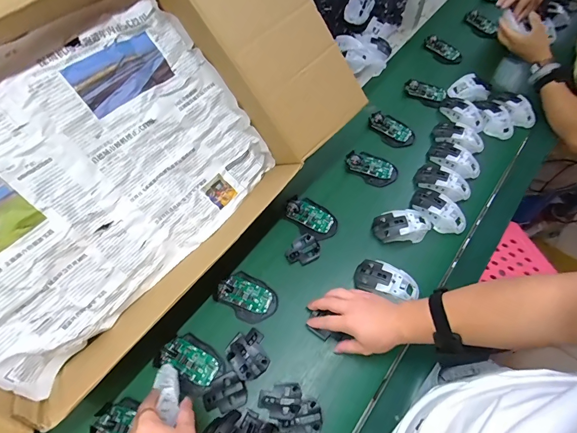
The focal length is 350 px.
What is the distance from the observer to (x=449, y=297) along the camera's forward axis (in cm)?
45.0

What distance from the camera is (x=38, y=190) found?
47.8cm

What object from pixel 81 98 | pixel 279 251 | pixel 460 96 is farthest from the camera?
pixel 460 96

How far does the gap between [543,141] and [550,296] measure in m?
0.609

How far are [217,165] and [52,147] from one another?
22.9cm

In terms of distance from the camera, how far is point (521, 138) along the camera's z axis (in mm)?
789

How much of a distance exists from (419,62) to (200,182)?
2.312ft

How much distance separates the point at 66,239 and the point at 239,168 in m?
0.279

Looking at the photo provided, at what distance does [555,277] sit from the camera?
353mm

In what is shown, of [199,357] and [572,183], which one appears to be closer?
[199,357]

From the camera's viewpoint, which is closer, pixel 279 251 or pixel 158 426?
pixel 158 426

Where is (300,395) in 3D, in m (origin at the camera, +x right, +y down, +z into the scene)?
(0.021, 0.284, 0.547)

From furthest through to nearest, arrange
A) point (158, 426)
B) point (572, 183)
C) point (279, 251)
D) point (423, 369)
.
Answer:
1. point (572, 183)
2. point (279, 251)
3. point (423, 369)
4. point (158, 426)

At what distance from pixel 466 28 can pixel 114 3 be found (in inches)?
36.55

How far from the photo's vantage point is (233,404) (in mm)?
539

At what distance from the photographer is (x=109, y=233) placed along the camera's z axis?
532mm

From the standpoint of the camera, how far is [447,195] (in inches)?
26.51

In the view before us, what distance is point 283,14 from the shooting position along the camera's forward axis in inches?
21.42

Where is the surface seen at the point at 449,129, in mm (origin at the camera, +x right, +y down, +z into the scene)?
(367, -197, 761)

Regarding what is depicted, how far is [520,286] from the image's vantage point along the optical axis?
37.9cm

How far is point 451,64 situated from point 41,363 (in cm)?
106.7

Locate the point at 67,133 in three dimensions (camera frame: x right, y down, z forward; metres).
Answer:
(-0.301, -0.113, 0.495)

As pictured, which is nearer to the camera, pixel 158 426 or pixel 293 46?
pixel 158 426
